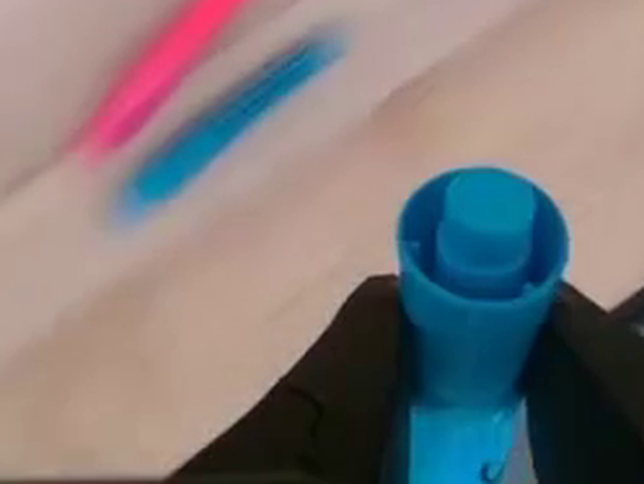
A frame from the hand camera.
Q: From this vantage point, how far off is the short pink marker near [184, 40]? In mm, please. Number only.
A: 249
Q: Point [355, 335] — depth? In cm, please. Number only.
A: 8.7
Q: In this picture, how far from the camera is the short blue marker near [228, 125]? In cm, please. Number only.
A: 26.8
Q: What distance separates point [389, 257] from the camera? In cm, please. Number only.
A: 31.6
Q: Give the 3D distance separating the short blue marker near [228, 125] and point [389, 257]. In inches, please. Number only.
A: 3.3
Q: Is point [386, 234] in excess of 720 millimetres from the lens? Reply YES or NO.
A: NO
